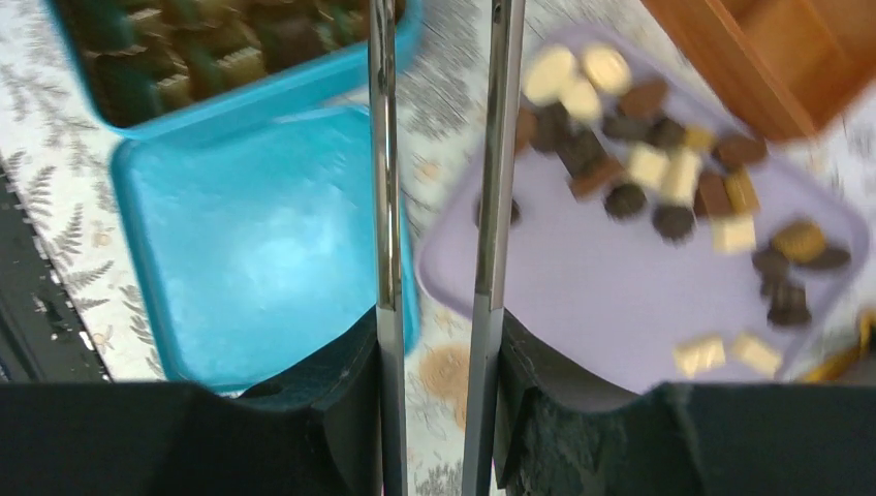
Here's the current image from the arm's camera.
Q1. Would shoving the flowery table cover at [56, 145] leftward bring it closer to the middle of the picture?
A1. no

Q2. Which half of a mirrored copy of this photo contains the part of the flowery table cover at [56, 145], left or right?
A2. right

